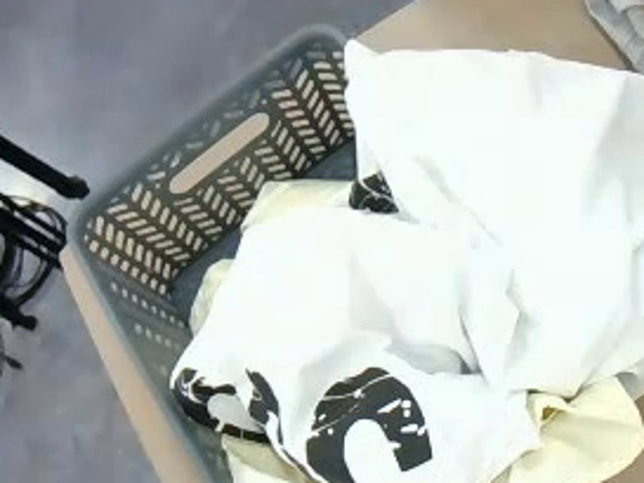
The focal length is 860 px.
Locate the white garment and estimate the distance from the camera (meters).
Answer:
[539, 208], 0.422 meters

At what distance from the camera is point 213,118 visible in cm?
56.5

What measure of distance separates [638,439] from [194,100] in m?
1.601

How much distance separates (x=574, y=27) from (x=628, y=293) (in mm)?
310

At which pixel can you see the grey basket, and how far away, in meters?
(211, 187), 0.610 meters

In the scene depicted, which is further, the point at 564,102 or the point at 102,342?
the point at 102,342

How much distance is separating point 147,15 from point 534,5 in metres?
1.545

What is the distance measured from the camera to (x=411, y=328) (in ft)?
1.399

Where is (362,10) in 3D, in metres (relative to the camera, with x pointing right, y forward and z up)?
(0.078, 1.814, 0.501)

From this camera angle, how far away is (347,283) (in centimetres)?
44.1

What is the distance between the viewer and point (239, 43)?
1.894 metres

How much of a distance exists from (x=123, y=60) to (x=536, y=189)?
5.662 ft

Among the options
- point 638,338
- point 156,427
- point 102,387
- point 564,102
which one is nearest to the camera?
point 638,338

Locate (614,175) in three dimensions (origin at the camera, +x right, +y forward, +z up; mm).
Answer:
(154, 433, 36)

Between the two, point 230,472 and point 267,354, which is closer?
point 267,354

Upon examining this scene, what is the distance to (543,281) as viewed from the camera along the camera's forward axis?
1.333 ft

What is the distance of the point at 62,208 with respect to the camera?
6.199 ft

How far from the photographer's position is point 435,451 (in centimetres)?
38.9

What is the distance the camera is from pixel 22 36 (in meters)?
2.168
